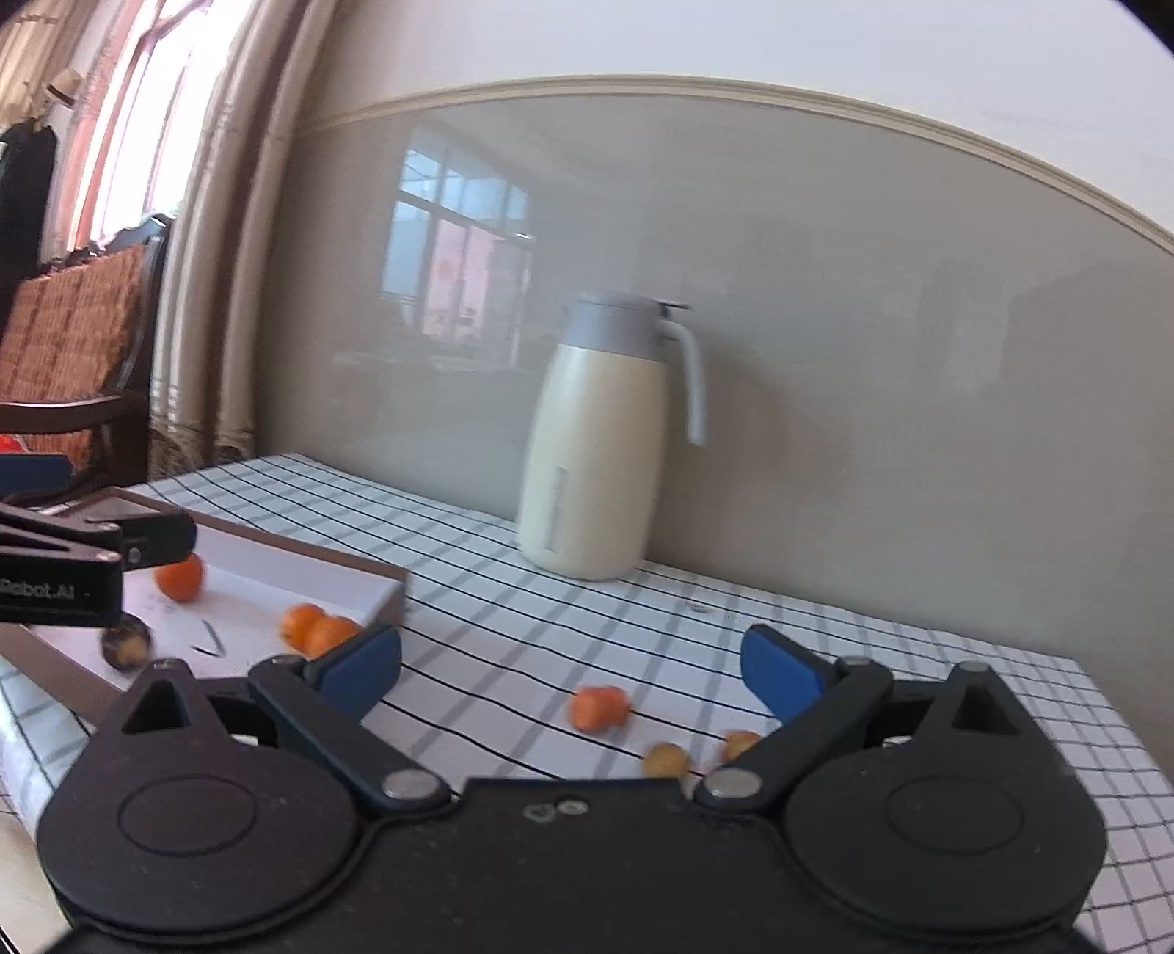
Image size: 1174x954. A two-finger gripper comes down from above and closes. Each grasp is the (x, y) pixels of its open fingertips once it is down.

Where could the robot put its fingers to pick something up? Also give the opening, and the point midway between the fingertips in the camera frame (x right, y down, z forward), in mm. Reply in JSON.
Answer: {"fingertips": [[542, 703], [652, 736]], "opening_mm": 70, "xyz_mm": [13, 133, 313]}

